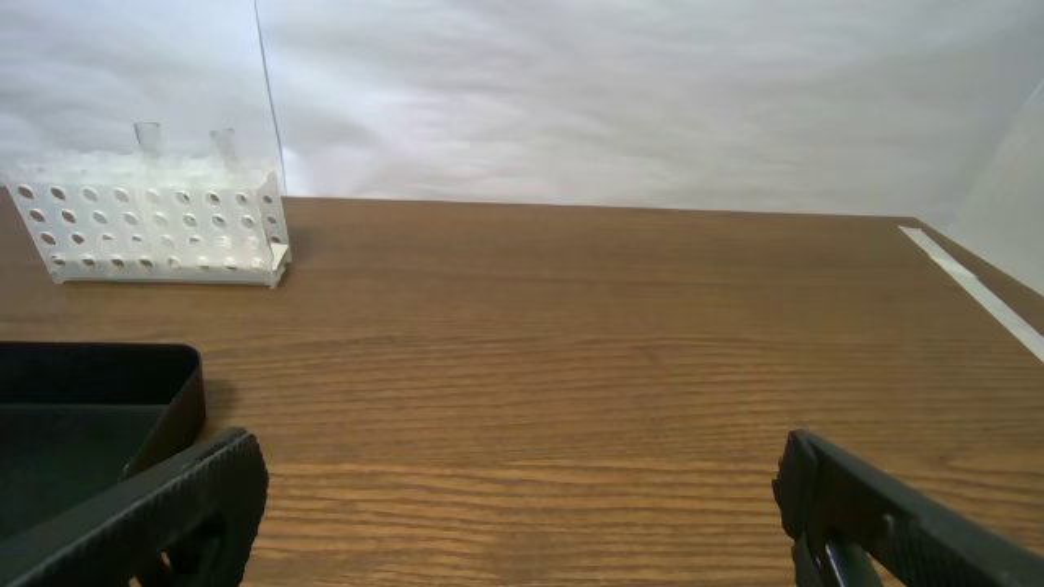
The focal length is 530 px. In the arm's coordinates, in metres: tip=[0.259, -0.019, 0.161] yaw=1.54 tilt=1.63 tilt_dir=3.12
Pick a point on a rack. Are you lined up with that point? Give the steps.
Rack: pixel (150, 230)
Where the gripper would land if it went straight down: below the picture
Error right in the picture ≈ -0.307 m
Error up in the picture ≈ 0.293 m
Picture right, in the arm's axes = (cos(yaw), sin(yaw)) = (cos(1.54), sin(1.54)) = (0.031, 1.000)
Picture up, in the arm's axes = (-sin(yaw), cos(yaw)) = (-1.000, 0.031)
Move = error right × picture right + error up × picture up = -0.307 × (0.031, 1.000) + 0.293 × (-1.000, 0.031) = (-0.303, -0.298) m
Goal = tip + move = (0.259, -0.019) + (-0.303, -0.298) = (-0.044, -0.317) m
Distance to move = √((-0.303)² + (-0.298)²) = 0.425 m
Lined up (within 0.02 m)? 0.425 ≥ 0.02, so no
